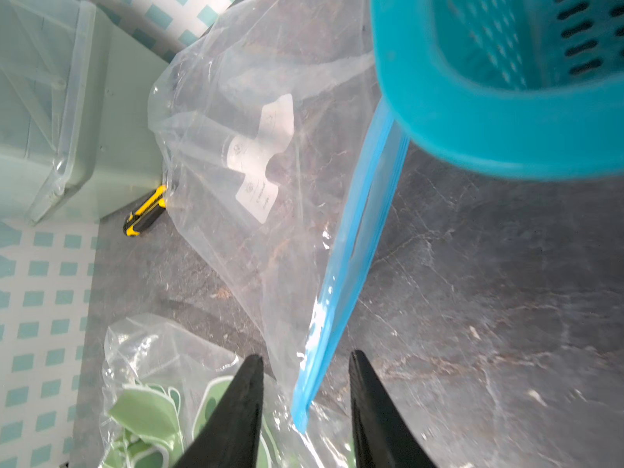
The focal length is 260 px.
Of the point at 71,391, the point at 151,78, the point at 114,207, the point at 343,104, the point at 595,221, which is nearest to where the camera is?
the point at 595,221

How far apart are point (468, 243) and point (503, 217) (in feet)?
0.064

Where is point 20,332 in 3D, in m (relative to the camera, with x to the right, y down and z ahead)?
(-0.610, 0.191, 0.536)

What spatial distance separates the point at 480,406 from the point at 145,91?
469 mm

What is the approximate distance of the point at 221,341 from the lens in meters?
0.262

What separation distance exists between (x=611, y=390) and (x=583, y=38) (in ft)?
0.454

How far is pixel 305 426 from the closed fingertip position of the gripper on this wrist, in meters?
0.113

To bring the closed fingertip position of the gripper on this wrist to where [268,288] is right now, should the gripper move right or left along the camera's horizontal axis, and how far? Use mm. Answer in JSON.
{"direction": "left", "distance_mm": 37}

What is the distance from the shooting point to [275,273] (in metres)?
0.226

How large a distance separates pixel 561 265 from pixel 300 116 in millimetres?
195

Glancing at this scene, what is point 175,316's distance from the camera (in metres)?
0.328

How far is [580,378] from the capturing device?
4.43 inches

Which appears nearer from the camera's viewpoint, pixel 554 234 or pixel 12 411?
pixel 554 234

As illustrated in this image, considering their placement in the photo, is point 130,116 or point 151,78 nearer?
point 130,116

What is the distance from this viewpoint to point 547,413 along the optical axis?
11.7 cm

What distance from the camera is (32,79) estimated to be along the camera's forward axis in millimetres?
269

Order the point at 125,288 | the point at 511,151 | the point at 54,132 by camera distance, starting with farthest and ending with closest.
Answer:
the point at 125,288
the point at 54,132
the point at 511,151

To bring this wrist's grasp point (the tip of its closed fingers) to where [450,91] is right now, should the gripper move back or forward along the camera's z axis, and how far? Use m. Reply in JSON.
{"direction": "back", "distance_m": 0.044}

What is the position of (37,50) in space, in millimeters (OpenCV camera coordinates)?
(-302, -188, 273)

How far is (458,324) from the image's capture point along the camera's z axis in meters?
0.140

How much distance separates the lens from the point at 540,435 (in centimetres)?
11.8

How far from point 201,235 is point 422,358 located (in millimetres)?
260

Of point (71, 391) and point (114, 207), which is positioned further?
point (71, 391)

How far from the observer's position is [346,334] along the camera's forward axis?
179 millimetres

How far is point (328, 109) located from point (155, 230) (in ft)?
1.066

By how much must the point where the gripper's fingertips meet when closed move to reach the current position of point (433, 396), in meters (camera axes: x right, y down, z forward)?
(0.067, 0.033, 0.047)

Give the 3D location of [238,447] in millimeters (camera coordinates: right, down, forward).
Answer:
(-18, 49, 66)
